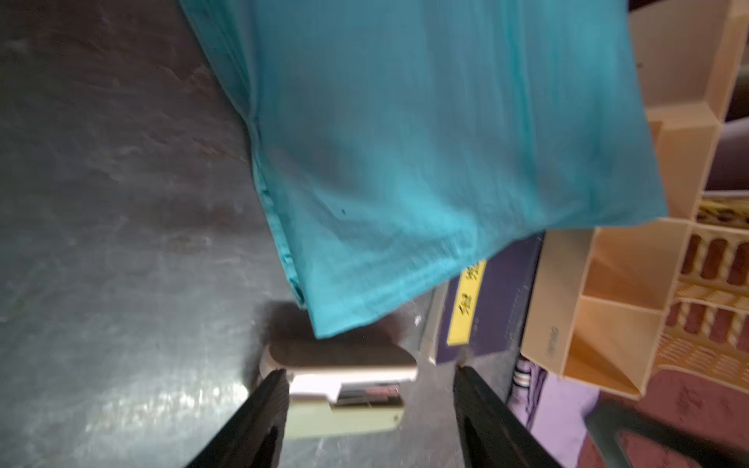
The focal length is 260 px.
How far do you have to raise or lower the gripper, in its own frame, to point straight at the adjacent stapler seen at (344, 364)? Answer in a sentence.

Shift 4.2 centimeters down.

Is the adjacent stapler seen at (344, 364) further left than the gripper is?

yes

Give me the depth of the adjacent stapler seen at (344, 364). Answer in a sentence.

That's 14.9 centimeters.

